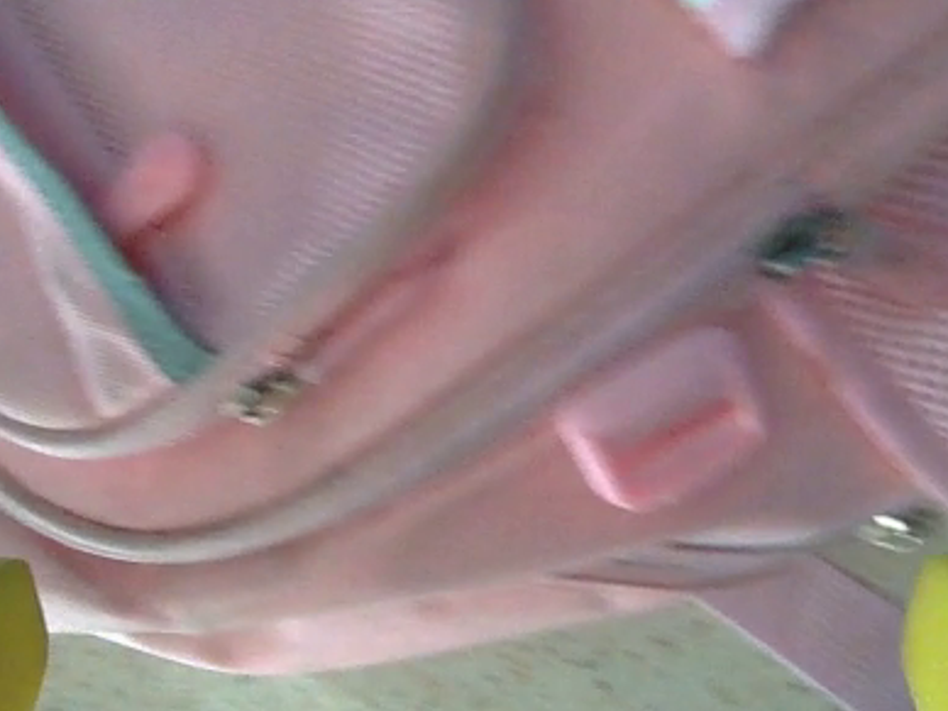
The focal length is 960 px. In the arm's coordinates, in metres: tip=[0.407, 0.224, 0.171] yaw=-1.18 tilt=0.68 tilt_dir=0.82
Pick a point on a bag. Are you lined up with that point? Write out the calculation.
Bag: at (360, 157)
Going straight down, the gripper lands at: (623, 507)
Gap right in the image ≈ -0.038 m
Gap up in the image ≈ 0.061 m
Image right, in the arm's axes = (cos(yaw), sin(yaw)) = (cos(-1.18), sin(-1.18)) = (0.381, -0.925)
Image up, in the arm's axes = (-sin(yaw), cos(yaw)) = (0.925, 0.381)
Move = gap right × image right + gap up × image up = -0.038 × (0.381, -0.925) + 0.061 × (0.925, 0.381) = (0.042, 0.058) m
New position = tip + move = (0.407, 0.224) + (0.042, 0.058) = (0.449, 0.282) m
Distance to move = √(0.042² + 0.058²) = 0.072 m
Lined up (within 0.02 m)? 0.072 ≥ 0.02, so no
